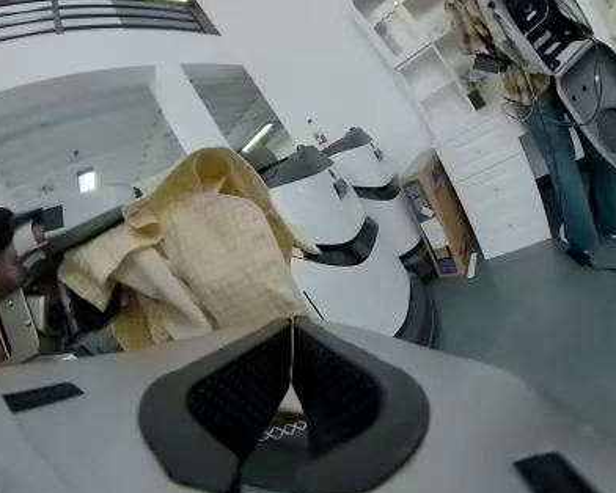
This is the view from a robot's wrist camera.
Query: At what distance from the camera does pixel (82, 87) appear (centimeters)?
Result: Approx. 97.5 cm
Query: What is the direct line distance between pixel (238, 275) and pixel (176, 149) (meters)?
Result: Approx. 3.782 m
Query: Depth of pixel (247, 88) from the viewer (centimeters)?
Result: Approx. 267.7 cm
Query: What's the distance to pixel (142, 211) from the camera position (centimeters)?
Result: Approx. 13.6 cm
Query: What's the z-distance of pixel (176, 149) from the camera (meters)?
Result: Approx. 3.067 m
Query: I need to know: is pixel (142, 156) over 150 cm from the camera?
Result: Yes
